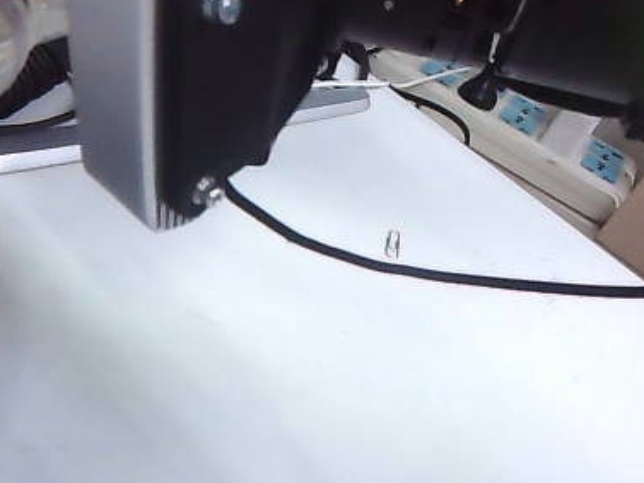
Point column 497, row 268 and point column 253, row 275: which is further from the camera? Point column 497, row 268 is the more distant one.
I want to know how far point column 50, row 384 is from the camera. Maybe 28.0 centimeters.
What's the range from the camera to point column 586, row 408? I'd estimate 40.0 centimeters.
Point column 513, row 398 is how far from the camera? Depth: 38.3 centimeters.
Estimate the distance between the camera and point column 569, row 475. The depth is 35.7 centimeters.
